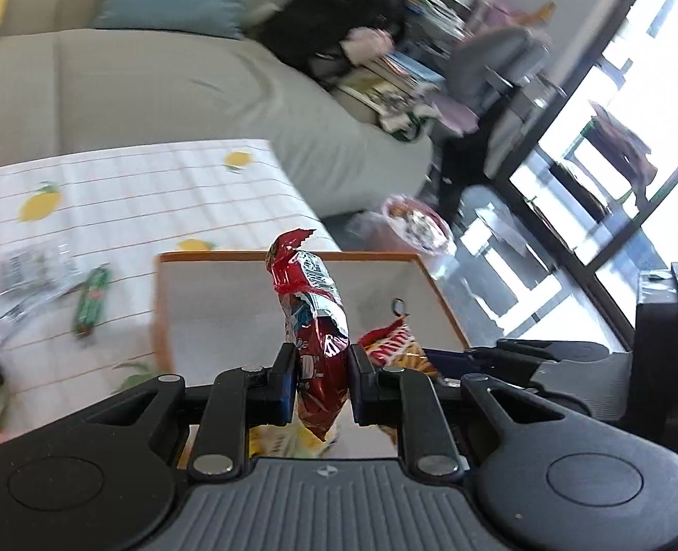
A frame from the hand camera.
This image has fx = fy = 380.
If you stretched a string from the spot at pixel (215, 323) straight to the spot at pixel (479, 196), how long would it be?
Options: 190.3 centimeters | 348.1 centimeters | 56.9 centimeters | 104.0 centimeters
190.3 centimeters
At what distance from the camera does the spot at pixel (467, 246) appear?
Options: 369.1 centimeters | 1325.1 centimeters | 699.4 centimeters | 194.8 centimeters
194.8 centimeters
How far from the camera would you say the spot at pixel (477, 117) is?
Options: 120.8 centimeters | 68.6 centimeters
120.8 centimeters
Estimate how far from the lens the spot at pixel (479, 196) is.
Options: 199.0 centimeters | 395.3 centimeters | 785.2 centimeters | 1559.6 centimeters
199.0 centimeters
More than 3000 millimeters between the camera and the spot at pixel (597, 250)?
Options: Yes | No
No
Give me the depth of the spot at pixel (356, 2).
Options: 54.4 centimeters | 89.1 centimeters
89.1 centimeters
